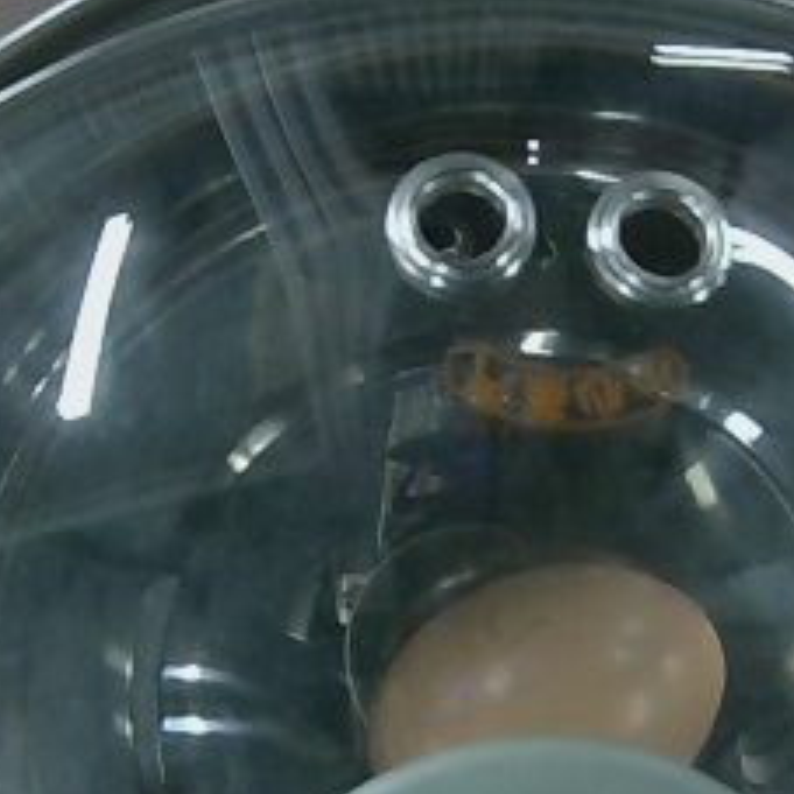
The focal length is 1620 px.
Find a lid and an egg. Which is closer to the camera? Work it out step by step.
Lid: pixel (1, 627), depth ≈ 23.2 cm
Egg: pixel (543, 662), depth ≈ 26.0 cm
Comparison: 23.2 < 26.0
Closer: lid
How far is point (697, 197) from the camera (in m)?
0.214
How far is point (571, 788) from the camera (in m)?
0.153
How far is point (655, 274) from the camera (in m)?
0.227
